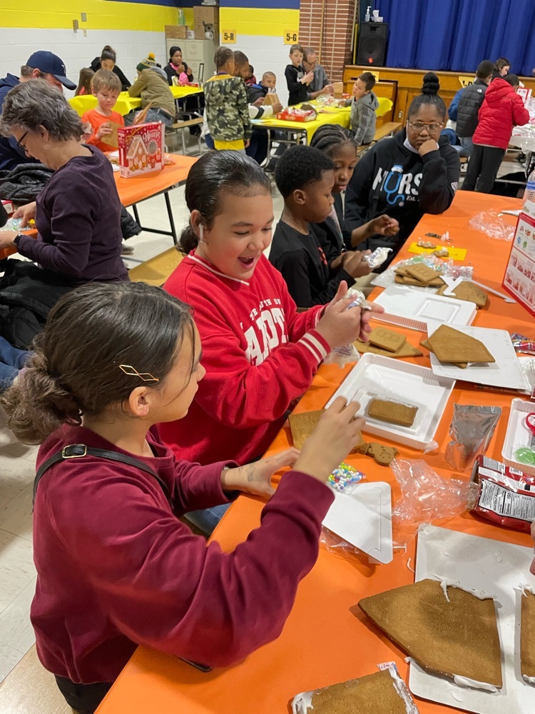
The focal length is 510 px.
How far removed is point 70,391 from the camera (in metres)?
0.82

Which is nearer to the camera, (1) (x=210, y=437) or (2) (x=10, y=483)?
(1) (x=210, y=437)

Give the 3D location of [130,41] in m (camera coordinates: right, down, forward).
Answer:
(-2.60, -6.00, 9.76)

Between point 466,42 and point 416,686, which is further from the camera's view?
point 466,42

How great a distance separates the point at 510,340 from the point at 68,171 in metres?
1.89

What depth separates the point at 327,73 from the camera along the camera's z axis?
31.8 feet

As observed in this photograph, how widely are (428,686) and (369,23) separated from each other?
10.8 m

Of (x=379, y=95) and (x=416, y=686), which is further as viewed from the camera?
(x=379, y=95)

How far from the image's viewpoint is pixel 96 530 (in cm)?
71

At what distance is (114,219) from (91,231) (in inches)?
6.9

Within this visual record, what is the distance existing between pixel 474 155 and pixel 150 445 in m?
6.25

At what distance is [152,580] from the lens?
69 cm

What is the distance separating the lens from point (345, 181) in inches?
101

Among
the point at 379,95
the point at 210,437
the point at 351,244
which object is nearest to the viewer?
the point at 210,437

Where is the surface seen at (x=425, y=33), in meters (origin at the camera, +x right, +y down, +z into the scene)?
(2.84, -5.82, 9.21)

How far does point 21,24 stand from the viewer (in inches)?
296

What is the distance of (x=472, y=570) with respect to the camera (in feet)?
3.09

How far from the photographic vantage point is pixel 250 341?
143 centimetres

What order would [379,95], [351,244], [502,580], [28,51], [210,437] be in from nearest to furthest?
[502,580]
[210,437]
[351,244]
[28,51]
[379,95]

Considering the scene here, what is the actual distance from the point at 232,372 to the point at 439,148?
246 cm

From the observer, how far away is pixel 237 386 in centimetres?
127

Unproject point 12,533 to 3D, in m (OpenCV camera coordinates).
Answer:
(-1.03, 0.71, 2.07)

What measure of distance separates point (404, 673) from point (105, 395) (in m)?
0.63
